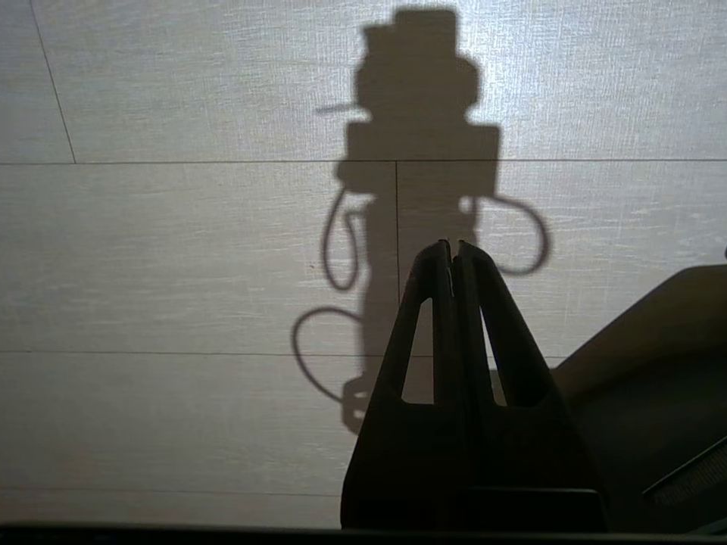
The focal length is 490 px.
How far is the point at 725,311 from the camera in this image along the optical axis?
1.464 ft

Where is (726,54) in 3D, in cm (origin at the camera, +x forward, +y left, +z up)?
(36.9, -29.2, 17.6)

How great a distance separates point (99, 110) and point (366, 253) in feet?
0.869

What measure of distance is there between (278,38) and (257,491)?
0.498 metres

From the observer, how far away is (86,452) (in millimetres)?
615

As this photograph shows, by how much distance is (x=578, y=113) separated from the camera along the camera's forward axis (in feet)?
1.318

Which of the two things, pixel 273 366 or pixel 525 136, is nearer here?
pixel 525 136

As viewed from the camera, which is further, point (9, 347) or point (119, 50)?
point (9, 347)

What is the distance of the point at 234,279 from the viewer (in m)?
0.499

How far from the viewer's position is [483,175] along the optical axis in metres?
0.431

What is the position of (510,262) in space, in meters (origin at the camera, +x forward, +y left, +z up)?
(0.457, -0.140, 0.010)

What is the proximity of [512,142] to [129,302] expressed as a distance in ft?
1.338

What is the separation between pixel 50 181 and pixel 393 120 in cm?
32.7

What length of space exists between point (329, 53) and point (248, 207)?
6.07 inches

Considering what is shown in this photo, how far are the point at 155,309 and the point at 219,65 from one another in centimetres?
25.0

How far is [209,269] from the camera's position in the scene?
49.8cm

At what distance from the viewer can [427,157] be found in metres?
0.431

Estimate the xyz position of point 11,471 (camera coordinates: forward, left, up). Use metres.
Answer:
(0.648, 0.434, -0.249)

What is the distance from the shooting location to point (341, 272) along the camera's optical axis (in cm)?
48.1

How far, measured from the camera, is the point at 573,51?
38.5 centimetres

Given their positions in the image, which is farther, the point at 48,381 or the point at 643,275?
the point at 48,381
